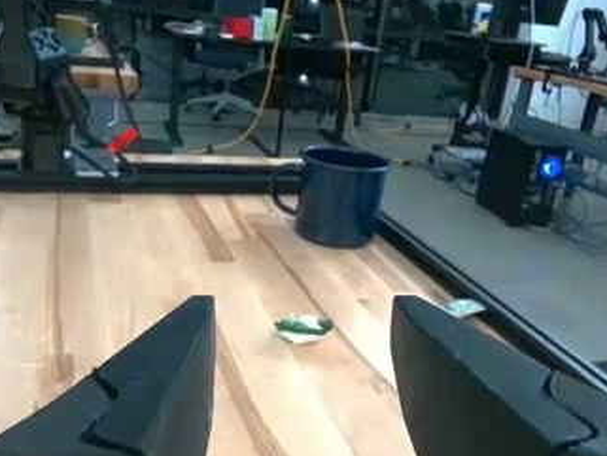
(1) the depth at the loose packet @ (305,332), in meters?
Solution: 0.470 m.
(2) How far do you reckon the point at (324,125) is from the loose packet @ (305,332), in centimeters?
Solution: 447.3 cm.
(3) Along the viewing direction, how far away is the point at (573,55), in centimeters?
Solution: 369.0 cm.
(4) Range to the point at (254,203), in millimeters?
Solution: 752 mm.
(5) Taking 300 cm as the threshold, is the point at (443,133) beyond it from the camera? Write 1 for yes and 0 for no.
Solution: 1
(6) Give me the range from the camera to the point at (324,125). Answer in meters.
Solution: 4.852 m.
